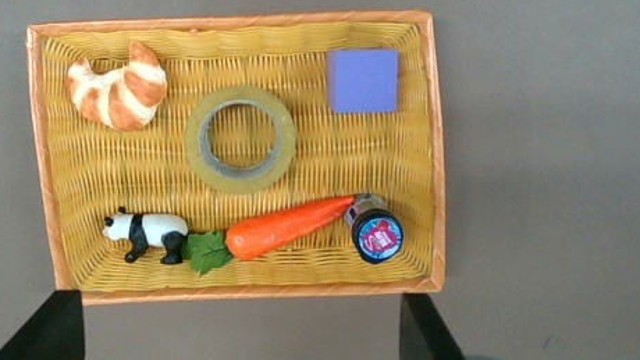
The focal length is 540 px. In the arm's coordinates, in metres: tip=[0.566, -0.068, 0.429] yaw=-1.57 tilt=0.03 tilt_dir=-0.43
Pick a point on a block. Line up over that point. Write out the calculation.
Block: pixel (362, 74)
Going straight down, the gripper lands at: (262, 153)
Offset right in the picture ~ 0.099 m
Offset up in the picture ~ 0.083 m
Picture right, in the arm's axes = (cos(yaw), sin(yaw)) = (cos(-1.57), sin(-1.57)) = (0.001, -1.000)
Picture up, in the arm's axes = (-sin(yaw), cos(yaw)) = (1.000, 0.001)
Move = offset right * picture right + offset up * picture up = 0.099 * (0.001, -1.000) + 0.083 * (1.000, 0.001) = (0.083, -0.099) m
Target = tip + move = (0.566, -0.068) + (0.083, -0.099) = (0.649, -0.167) m
Length of the move = sqrt(0.083**2 + (-0.099)**2) = 0.129 m
Lined up to begin with (within 0.02 m)? 0.129 >= 0.02, so no
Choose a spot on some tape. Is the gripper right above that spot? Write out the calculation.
Tape: pixel (226, 178)
Going straight down, the gripper lands at: (262, 153)
Offset right in the picture ~ -0.037 m
Offset up in the picture ~ -0.019 m
Picture right, in the arm's axes = (cos(yaw), sin(yaw)) = (cos(-1.57), sin(-1.57)) = (0.001, -1.000)
Picture up, in the arm's axes = (-sin(yaw), cos(yaw)) = (1.000, 0.001)
Move = offset right * picture right + offset up * picture up = -0.037 * (0.001, -1.000) + (-0.019) * (1.000, 0.001) = (-0.019, 0.037) m
Target = tip + move = (0.566, -0.068) + (-0.019, 0.037) = (0.547, -0.031) m
Length of the move = sqrt((-0.019)**2 + 0.037**2) = 0.042 m
Lined up (within 0.02 m)? 0.042 >= 0.02, so no
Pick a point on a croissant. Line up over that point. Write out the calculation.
Croissant: pixel (121, 97)
Going straight down, the gripper lands at: (262, 153)
Offset right in the picture ~ -0.139 m
Offset up in the picture ~ 0.064 m
Picture right, in the arm's axes = (cos(yaw), sin(yaw)) = (cos(-1.57), sin(-1.57)) = (0.001, -1.000)
Picture up, in the arm's axes = (-sin(yaw), cos(yaw)) = (1.000, 0.001)
Move = offset right * picture right + offset up * picture up = -0.139 * (0.001, -1.000) + 0.064 * (1.000, 0.001) = (0.064, 0.139) m
Target = tip + move = (0.566, -0.068) + (0.064, 0.139) = (0.630, 0.071) m
Length of the move = sqrt(0.064**2 + 0.139**2) = 0.153 m
Lined up to begin with (within 0.02 m)? 0.153 >= 0.02, so no
